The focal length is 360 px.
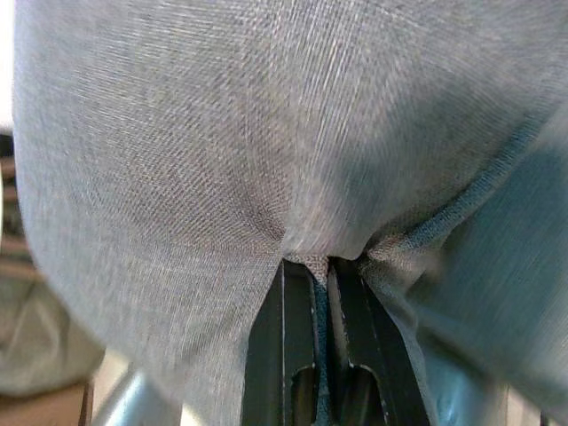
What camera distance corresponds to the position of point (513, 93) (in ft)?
0.23

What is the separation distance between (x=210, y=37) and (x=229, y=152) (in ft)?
0.08

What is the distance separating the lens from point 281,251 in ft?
0.31

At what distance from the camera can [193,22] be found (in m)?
0.07

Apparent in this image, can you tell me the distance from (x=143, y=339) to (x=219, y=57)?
99 mm

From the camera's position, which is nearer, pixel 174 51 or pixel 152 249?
pixel 174 51

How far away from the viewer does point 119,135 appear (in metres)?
0.09

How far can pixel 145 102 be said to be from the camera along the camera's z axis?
0.251 ft

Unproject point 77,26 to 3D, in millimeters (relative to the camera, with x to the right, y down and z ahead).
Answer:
(-44, -39, 77)

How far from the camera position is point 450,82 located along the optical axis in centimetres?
6.9

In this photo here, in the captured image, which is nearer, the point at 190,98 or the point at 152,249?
the point at 190,98

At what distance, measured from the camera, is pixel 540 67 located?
0.07 meters

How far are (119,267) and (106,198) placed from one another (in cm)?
2.3

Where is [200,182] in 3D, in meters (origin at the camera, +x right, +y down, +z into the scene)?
(-0.019, -0.006, 0.086)

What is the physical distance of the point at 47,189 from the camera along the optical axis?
10.7cm

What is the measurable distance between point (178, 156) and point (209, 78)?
0.02 metres

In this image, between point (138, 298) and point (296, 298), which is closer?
point (296, 298)
